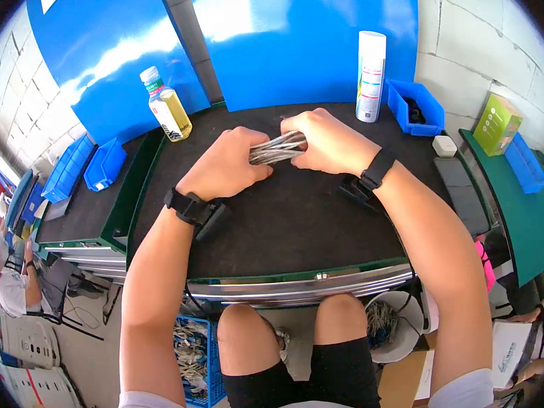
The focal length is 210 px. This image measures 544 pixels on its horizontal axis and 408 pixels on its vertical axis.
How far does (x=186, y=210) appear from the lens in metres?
0.237

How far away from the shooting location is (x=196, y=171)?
0.833 ft

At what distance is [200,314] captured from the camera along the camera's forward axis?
0.880 m

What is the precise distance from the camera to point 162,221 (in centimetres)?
23.7

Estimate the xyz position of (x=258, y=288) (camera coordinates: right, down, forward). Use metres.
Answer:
(-0.030, 0.191, 0.443)

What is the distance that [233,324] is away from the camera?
453 millimetres

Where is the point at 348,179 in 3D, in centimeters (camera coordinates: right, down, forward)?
(10.9, -3.5, 28.2)

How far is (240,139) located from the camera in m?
0.267

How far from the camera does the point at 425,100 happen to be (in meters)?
0.333

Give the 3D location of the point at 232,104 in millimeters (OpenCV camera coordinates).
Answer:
(-99, -252, 483)

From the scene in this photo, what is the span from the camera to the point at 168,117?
0.419 metres

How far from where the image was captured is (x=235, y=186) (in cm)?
27.2
